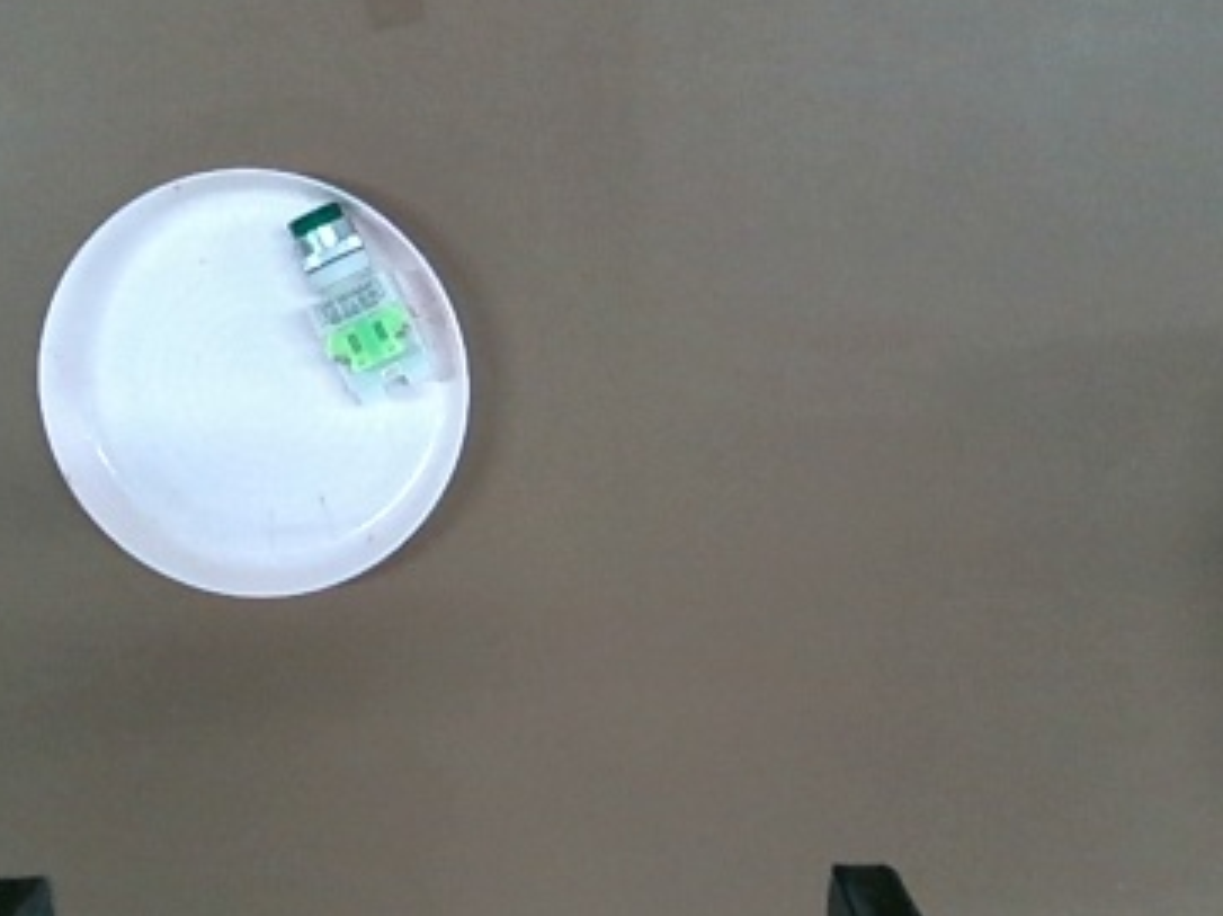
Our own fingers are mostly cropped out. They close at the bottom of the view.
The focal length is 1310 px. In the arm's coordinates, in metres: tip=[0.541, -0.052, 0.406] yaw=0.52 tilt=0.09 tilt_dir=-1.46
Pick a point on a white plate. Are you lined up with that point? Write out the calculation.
White plate: at (204, 424)
Going straight down, the gripper lands at: (544, 387)
Gap right in the picture ≈ -0.150 m
Gap up in the picture ≈ -0.014 m
Picture right, in the arm's axes = (cos(yaw), sin(yaw)) = (cos(0.52), sin(0.52)) = (0.868, 0.497)
Picture up, in the arm's axes = (-sin(yaw), cos(yaw)) = (-0.497, 0.868)
Move = gap right × picture right + gap up × picture up = -0.150 × (0.868, 0.497) + (-0.014) × (-0.497, 0.868) = (-0.123, -0.087) m
New position = tip + move = (0.541, -0.052) + (-0.123, -0.087) = (0.418, -0.139) m
Length of the move = √((-0.123)² + (-0.087)²) = 0.151 m
Lined up (within 0.02 m)? 0.151 ≥ 0.02, so no
